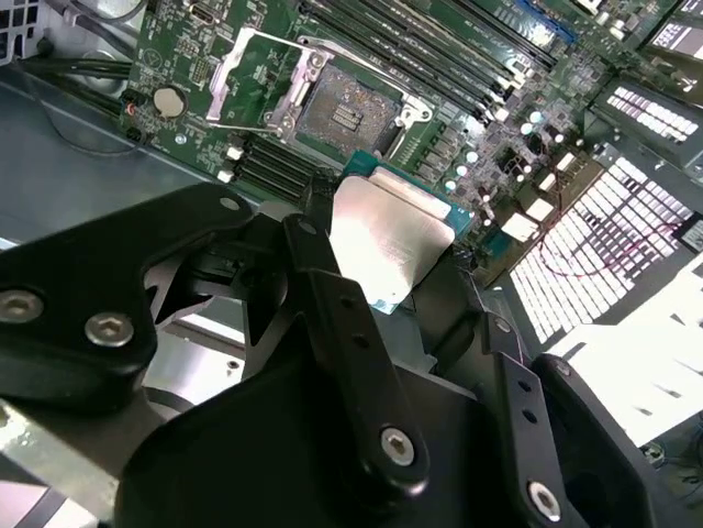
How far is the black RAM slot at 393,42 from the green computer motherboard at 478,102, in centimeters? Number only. 7.0
